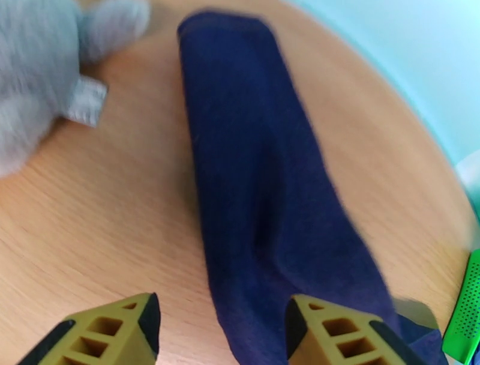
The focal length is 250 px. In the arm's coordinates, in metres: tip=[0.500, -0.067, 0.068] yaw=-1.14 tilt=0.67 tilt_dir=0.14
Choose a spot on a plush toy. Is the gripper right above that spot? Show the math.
Plush toy: at (47, 36)
Going straight down, the gripper lands at: (208, 279)
Gap right in the image ~ -0.090 m
Gap up in the image ~ 0.114 m
Image right, in the arm's axes = (cos(yaw), sin(yaw)) = (cos(-1.14), sin(-1.14)) = (0.418, -0.909)
Image up, in the arm's axes = (-sin(yaw), cos(yaw)) = (0.909, 0.418)
Move = gap right * image right + gap up * image up = -0.090 * (0.418, -0.909) + 0.114 * (0.909, 0.418) = (0.066, 0.129) m
New position = tip + move = (0.500, -0.067) + (0.066, 0.129) = (0.566, 0.062) m
Distance to move = sqrt(0.066**2 + 0.129**2) = 0.145 m
Lined up (within 0.02 m)? 0.145 >= 0.02, so no
